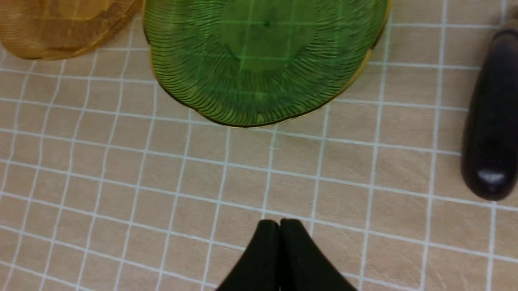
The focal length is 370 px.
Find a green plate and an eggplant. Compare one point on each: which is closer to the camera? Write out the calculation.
Green plate: pixel (259, 68), depth ≈ 38.0 cm
Eggplant: pixel (491, 121), depth ≈ 27.5 cm
Comparison: 27.5 < 38.0
Closer to the camera: eggplant
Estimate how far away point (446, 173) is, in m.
0.313
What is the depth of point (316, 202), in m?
0.338
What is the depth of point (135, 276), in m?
0.376
